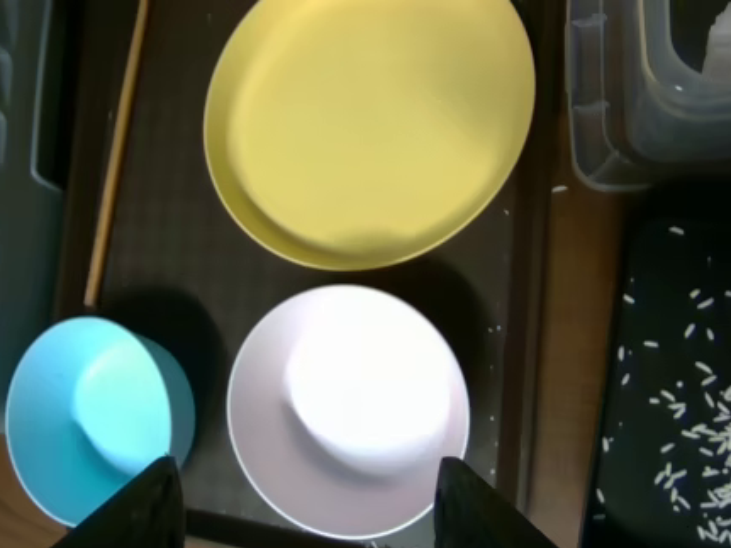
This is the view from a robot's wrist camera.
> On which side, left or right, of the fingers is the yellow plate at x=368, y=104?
Right
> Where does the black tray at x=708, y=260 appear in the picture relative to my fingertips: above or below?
Above
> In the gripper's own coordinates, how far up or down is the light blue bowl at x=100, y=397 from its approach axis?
Down by 13.8 cm
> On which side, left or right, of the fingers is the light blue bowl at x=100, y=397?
Left
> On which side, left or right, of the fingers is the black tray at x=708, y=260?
Right
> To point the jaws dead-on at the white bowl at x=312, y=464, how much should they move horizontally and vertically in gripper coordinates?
Right by 0.5 cm / down by 13.8 cm
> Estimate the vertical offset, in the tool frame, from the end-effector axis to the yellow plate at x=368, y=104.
Up by 4.4 cm
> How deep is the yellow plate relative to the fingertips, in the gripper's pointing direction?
Around 26.3 cm
